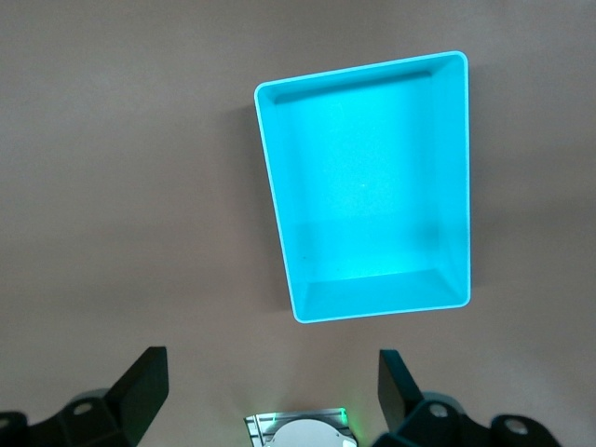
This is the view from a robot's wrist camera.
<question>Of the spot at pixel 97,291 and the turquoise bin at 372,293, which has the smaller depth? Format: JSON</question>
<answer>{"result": "turquoise bin at 372,293"}</answer>
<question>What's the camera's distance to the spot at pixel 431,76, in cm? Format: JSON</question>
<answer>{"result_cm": 48.4}</answer>
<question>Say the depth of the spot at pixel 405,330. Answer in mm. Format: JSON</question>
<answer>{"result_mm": 613}</answer>
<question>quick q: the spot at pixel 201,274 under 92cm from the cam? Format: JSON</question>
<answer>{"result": true}</answer>
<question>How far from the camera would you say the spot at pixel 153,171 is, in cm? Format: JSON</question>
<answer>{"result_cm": 55.0}</answer>
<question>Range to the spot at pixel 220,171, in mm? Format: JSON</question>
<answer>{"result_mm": 545}</answer>
